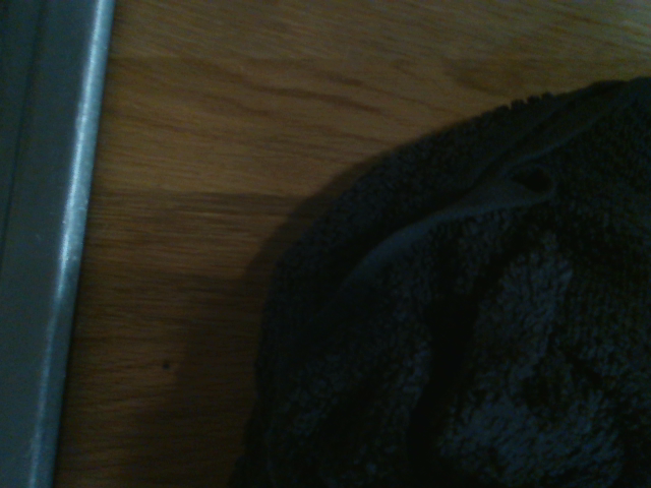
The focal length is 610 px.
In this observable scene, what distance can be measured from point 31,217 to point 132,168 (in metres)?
0.04

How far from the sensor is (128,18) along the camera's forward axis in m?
0.23

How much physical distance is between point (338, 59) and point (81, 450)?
0.543 feet

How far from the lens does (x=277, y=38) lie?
0.23 metres

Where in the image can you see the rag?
(478, 336)

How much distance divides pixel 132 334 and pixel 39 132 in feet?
0.25

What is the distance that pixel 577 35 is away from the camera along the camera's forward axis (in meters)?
0.23

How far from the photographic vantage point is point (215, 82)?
227 millimetres

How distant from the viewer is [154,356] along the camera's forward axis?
0.22 meters

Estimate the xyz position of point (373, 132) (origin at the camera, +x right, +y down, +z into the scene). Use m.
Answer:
(0.017, -0.039, 0.226)

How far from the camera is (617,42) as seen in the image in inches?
9.07

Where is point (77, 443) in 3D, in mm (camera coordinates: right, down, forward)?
(-86, 71, 216)

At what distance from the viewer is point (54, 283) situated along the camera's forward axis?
0.21 metres

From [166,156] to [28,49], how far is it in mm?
59

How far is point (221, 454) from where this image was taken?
214 millimetres
